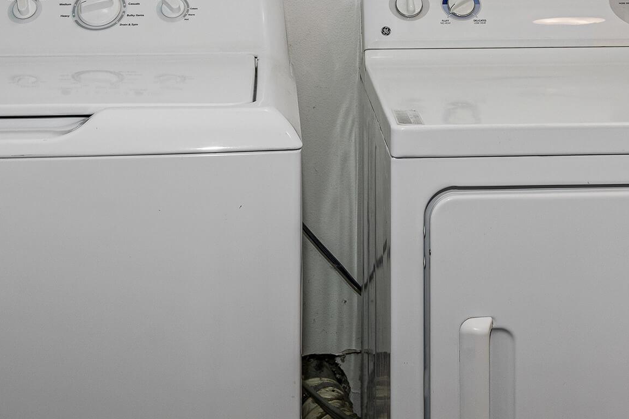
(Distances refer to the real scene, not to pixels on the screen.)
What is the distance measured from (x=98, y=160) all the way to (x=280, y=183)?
8.6 inches

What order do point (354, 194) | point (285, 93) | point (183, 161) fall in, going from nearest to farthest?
point (183, 161) → point (285, 93) → point (354, 194)

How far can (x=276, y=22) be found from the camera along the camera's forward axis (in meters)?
1.58

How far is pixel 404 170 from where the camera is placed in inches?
41.3

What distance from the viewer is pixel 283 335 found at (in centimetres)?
109

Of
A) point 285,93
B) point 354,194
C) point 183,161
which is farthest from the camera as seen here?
point 354,194

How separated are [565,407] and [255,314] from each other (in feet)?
1.31

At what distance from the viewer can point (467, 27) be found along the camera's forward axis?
161 cm

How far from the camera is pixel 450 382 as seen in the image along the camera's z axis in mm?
1090

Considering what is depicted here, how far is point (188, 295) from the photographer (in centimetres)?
107

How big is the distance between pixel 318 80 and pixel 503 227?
0.83 meters

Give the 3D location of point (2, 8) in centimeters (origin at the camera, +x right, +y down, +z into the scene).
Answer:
(-56, -36, 155)

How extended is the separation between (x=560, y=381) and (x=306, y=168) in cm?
86

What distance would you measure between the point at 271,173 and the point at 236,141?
58 mm

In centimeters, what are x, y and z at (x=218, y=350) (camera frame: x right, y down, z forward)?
(-12, 17, 109)

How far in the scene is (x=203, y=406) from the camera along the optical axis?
1.10m

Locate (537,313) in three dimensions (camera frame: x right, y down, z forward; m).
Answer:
(0.27, 0.13, 1.08)

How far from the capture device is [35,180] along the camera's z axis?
1.04 meters

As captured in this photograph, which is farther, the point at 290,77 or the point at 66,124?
the point at 290,77

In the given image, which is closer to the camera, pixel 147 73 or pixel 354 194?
pixel 147 73

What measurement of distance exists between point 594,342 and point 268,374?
404 mm

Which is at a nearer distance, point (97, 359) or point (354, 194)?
point (97, 359)

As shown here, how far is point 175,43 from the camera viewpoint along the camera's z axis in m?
1.52
